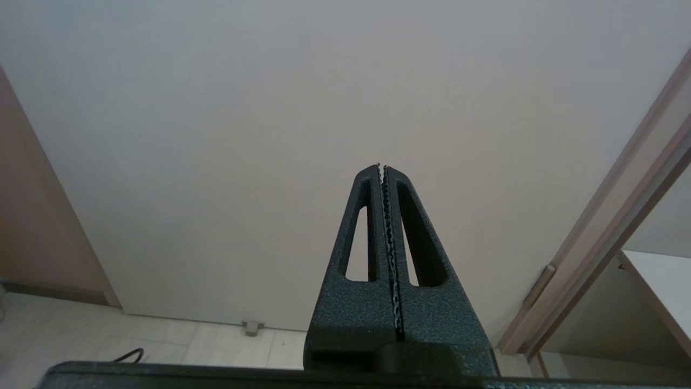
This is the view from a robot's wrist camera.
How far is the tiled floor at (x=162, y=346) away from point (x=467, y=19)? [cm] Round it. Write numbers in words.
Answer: Eighty-nine centimetres.
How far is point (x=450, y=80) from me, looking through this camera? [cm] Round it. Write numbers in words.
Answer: Forty-six centimetres.
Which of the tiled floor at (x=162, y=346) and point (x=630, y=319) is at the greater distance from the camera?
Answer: The tiled floor at (x=162, y=346).
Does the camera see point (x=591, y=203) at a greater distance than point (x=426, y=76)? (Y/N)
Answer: Y.
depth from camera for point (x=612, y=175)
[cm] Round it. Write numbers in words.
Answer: Fifty-two centimetres.
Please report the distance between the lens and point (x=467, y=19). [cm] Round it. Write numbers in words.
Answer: Forty-one centimetres.
